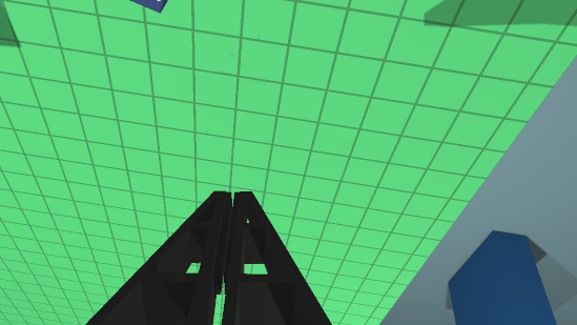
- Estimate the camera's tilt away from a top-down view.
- ~48 degrees.
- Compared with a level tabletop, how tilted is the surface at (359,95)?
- ~0 degrees.
